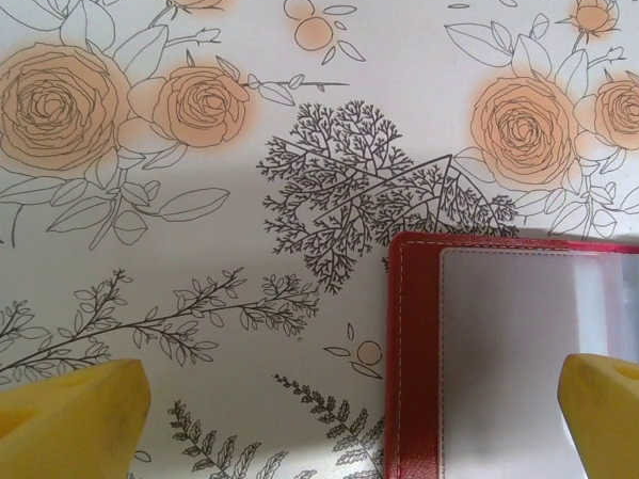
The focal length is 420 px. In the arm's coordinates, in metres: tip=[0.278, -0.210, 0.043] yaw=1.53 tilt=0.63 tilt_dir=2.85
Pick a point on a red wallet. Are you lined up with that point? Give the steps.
Red wallet: at (584, 282)
Spot straight below the gripper: (334, 355)
Gap right in the image ≈ 0.080 m
Gap up in the image ≈ 0.020 m
Image right, in the arm's axes = (cos(yaw), sin(yaw)) = (cos(1.53), sin(1.53)) = (0.041, 0.999)
Image up, in the arm's axes = (-sin(yaw), cos(yaw)) = (-0.999, 0.041)
Move = gap right × image right + gap up × image up = 0.080 × (0.041, 0.999) + 0.020 × (-0.999, 0.041) = (-0.017, 0.081) m
Target = tip + move = (0.278, -0.210) + (-0.017, 0.081) = (0.261, -0.129) m
Length of the move = √((-0.017)² + 0.081²) = 0.083 m
Lined up (within 0.02 m)? 0.083 ≥ 0.02, so no
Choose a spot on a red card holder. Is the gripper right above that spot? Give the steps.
Red card holder: at (413, 339)
Spot straight below the gripper: (334, 355)
Gap right in the image ≈ 0.023 m
Gap up in the image ≈ 0.004 m
Image right, in the arm's axes = (cos(yaw), sin(yaw)) = (cos(1.53), sin(1.53)) = (0.041, 0.999)
Image up, in the arm's axes = (-sin(yaw), cos(yaw)) = (-0.999, 0.041)
Move = gap right × image right + gap up × image up = 0.023 × (0.041, 0.999) + 0.004 × (-0.999, 0.041) = (-0.003, 0.023) m
Target = tip + move = (0.278, -0.210) + (-0.003, 0.023) = (0.275, -0.187) m
Length of the move = √((-0.003)² + 0.023²) = 0.023 m
Lined up (within 0.02 m)? 0.023 ≥ 0.02, so no
